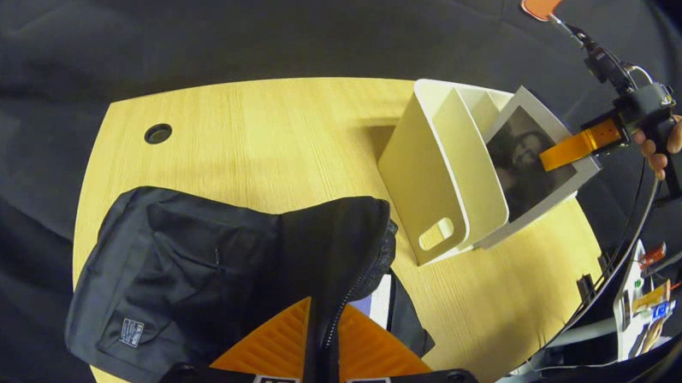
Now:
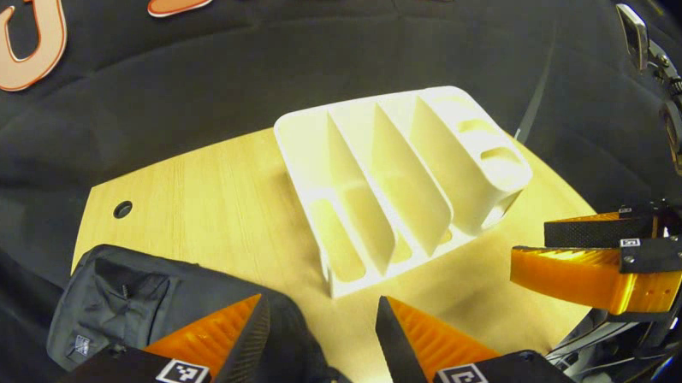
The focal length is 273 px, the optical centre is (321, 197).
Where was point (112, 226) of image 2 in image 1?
[142, 152]
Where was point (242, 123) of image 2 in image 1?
[316, 66]
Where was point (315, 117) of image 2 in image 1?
[440, 90]
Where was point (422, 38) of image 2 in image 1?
[502, 43]
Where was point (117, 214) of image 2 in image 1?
[149, 138]
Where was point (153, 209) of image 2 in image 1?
[203, 138]
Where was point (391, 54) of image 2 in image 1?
[474, 46]
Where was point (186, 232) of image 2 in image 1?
[251, 173]
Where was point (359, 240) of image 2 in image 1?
hidden
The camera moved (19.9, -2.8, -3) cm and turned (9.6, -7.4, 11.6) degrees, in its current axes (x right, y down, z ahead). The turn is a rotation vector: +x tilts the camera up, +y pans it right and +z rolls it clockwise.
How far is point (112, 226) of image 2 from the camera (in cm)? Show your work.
Match in image 1: (142, 152)
Lens distortion: too large to triangulate
Depth: about 48.3 cm
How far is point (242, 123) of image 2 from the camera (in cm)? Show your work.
Match in image 1: (316, 66)
Lens distortion: too large to triangulate
Depth: about 61.4 cm
